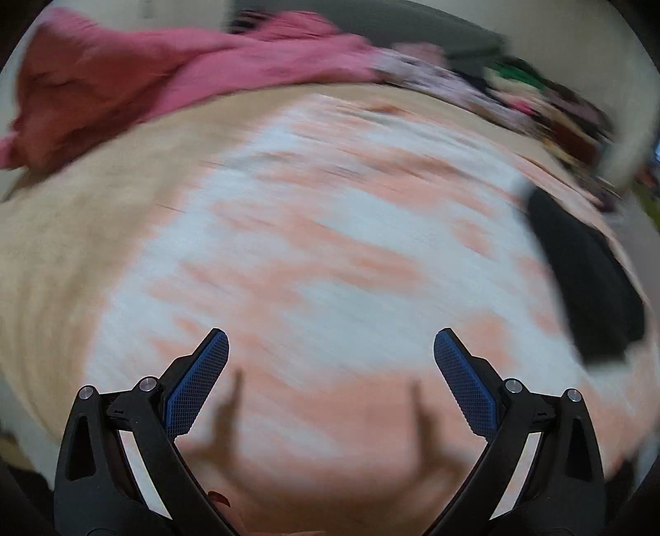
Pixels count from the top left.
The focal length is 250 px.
How far away from the viewer does the point at (380, 369) sit? Answer: Approximately 14.0 cm.
What's the camera's distance to the point at (305, 108)? Answer: Approximately 40.6 cm.
Compare the point at (242, 270) with the point at (389, 75): which one is closer to the camera? Answer: The point at (242, 270).
Can you tell if the point at (271, 162) is closer to the camera than the point at (291, 444)? Write 1 for yes and 0 for no. Answer: 0
What's the z-distance of the point at (436, 239) from the camera? Answer: Approximately 22.2 cm.
The point at (380, 369) and the point at (291, 444): distance? Answer: Approximately 6.8 cm.
